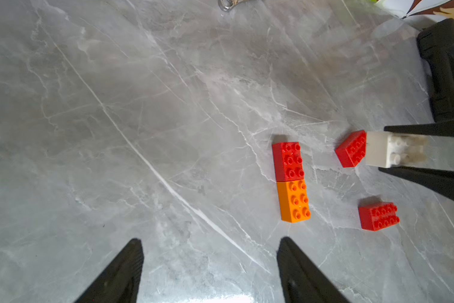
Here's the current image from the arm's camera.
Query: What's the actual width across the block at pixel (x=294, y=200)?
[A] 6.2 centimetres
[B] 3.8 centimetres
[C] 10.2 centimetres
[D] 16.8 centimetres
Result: [B] 3.8 centimetres
